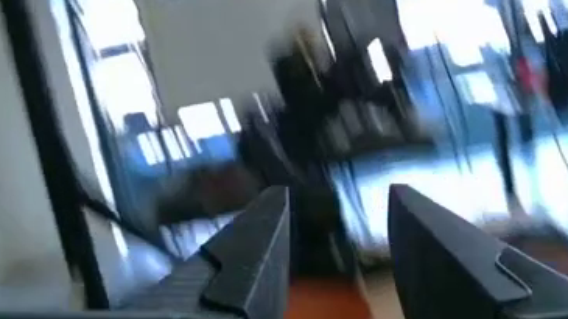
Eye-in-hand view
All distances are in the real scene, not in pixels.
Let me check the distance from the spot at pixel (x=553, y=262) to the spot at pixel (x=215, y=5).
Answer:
about 136.0 cm
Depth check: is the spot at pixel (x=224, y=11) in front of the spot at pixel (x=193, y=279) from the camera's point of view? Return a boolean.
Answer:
false
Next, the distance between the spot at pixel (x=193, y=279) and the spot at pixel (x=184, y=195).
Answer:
about 114.0 cm
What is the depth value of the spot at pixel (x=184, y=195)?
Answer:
about 118.4 cm
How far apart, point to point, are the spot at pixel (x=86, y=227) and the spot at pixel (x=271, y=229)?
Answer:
about 77.2 cm
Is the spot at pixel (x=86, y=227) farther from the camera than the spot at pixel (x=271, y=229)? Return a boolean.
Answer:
true
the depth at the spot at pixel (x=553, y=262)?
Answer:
about 70.7 cm
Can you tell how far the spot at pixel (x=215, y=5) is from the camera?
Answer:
about 171.4 cm
